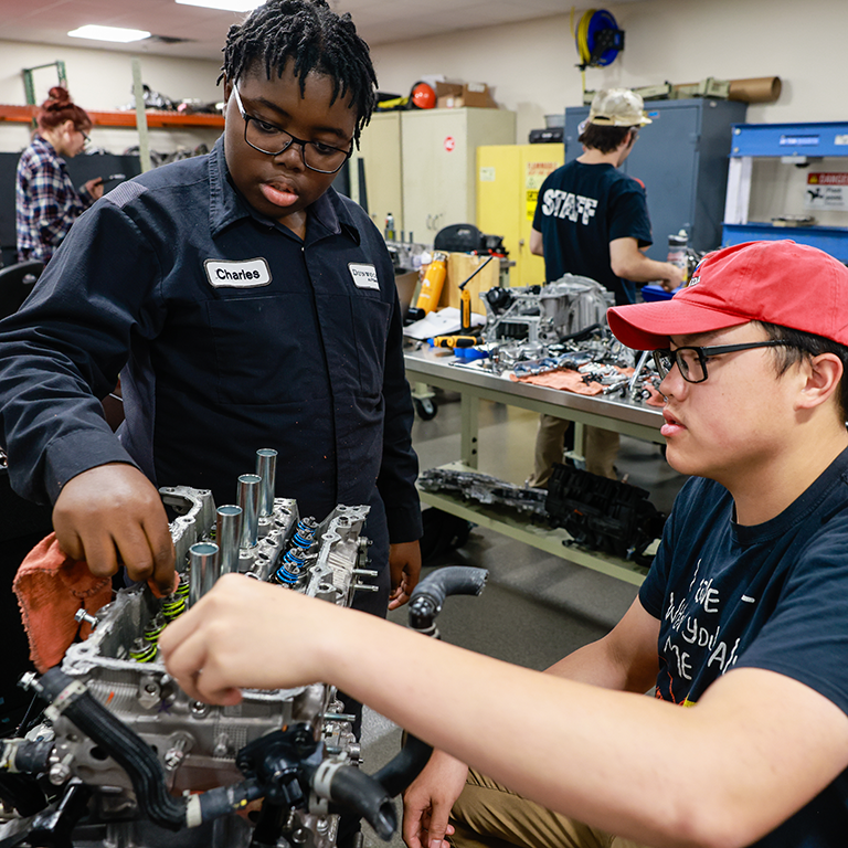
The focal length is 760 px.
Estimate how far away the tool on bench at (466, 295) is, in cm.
373.2
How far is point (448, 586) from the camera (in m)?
0.81
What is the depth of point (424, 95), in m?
7.93
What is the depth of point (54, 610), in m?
0.89
